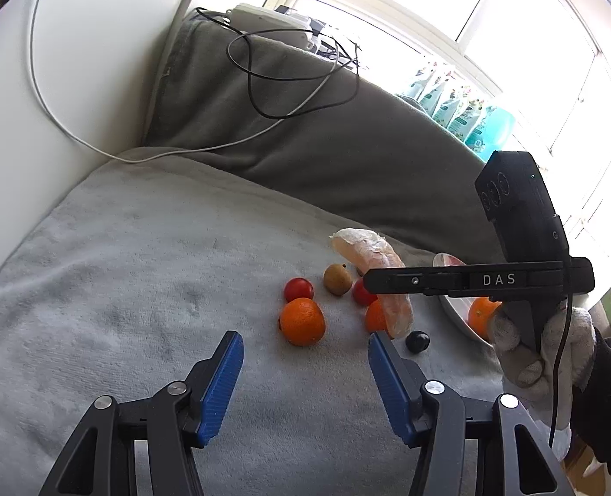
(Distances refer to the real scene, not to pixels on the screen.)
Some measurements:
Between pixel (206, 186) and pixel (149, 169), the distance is 7.8 centimeters.
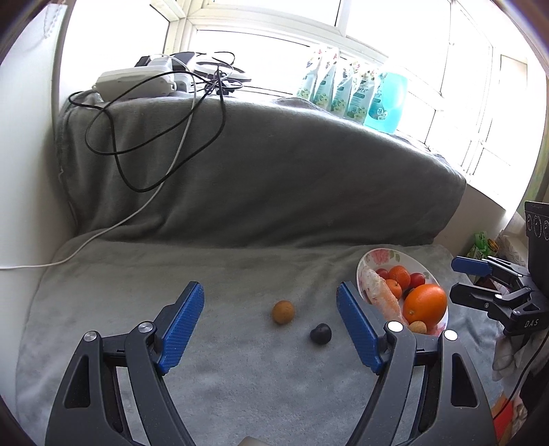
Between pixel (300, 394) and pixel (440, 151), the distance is 180.3 centimeters.
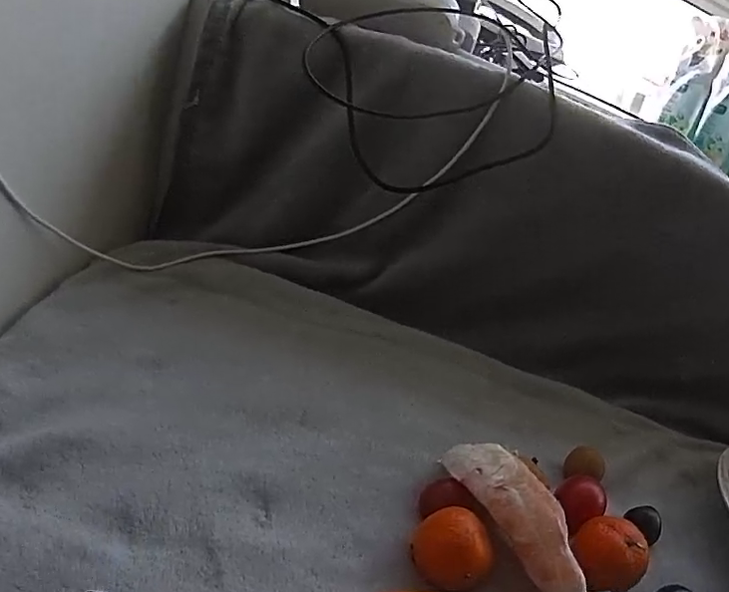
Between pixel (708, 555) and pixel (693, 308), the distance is 20.0 centimeters.
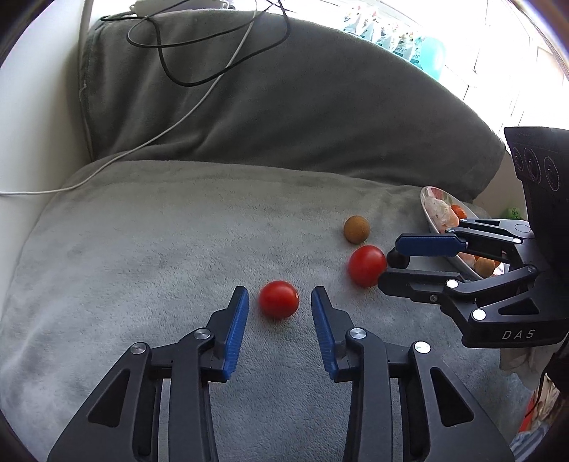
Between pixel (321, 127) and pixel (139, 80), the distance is 24.2 centimeters.
